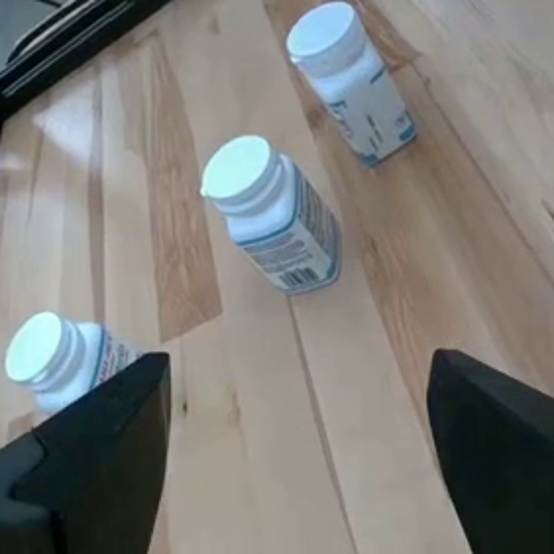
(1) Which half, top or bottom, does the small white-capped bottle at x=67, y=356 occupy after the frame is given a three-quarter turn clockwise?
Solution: bottom
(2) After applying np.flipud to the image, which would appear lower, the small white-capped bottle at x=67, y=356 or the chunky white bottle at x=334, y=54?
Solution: the chunky white bottle
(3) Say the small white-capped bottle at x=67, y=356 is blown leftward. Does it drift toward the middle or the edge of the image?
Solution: the edge
